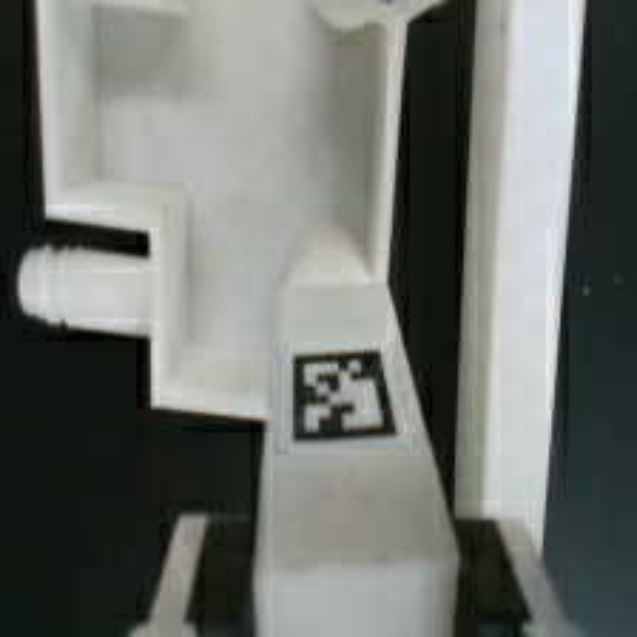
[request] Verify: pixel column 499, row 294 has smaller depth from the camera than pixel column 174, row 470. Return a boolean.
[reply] True
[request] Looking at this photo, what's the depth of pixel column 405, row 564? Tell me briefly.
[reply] Estimated at 6.6 centimetres.
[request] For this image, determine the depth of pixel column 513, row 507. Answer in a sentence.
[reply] Its depth is about 14.3 centimetres.
